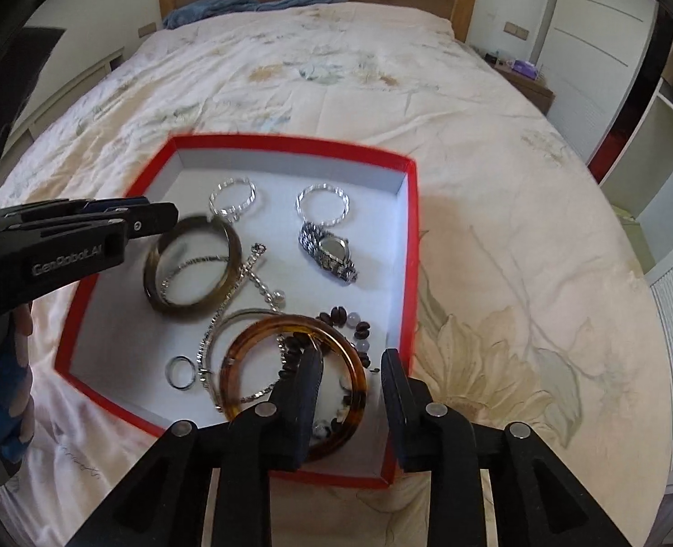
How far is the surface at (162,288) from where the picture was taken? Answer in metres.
0.166 metres
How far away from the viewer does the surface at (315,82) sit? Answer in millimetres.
333 millimetres
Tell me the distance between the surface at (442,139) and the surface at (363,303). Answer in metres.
0.193 metres
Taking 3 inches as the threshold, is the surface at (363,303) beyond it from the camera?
Yes
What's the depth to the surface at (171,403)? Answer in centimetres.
13.2 centimetres
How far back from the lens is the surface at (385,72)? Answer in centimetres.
37.5 centimetres
